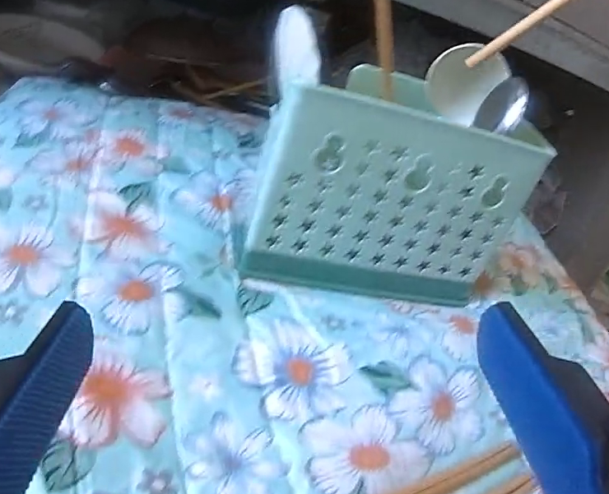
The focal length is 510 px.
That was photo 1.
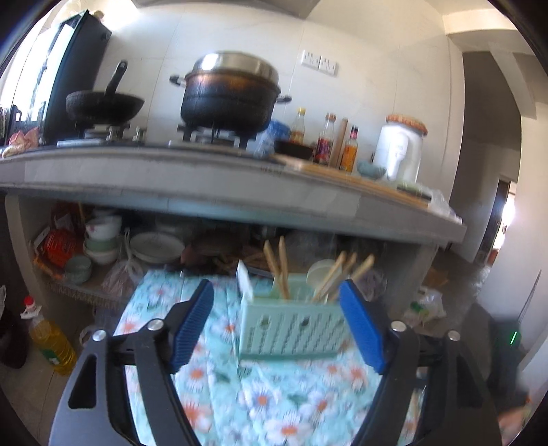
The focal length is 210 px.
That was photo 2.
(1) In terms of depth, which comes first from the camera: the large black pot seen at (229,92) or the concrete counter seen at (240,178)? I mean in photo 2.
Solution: the concrete counter
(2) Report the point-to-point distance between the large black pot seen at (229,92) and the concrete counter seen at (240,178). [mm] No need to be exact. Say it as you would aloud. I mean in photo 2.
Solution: two hundred sixty-three millimetres
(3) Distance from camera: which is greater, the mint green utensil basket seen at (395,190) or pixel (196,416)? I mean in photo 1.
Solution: the mint green utensil basket seen at (395,190)
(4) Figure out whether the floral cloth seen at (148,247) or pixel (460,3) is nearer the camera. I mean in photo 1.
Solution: the floral cloth seen at (148,247)
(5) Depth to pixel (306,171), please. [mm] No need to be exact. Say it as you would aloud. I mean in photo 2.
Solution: three hundred eighty-eight millimetres
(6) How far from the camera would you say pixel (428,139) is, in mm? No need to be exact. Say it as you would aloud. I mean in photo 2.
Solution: one thousand three millimetres
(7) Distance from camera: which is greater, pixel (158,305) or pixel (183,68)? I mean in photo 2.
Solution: pixel (183,68)
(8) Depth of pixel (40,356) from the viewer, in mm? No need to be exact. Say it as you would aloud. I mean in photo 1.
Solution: eighty-seven millimetres
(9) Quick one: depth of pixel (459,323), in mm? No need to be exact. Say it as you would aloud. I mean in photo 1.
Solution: three hundred forty-seven millimetres
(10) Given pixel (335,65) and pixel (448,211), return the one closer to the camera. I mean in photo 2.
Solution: pixel (448,211)
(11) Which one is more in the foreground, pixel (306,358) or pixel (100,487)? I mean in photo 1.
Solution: pixel (100,487)
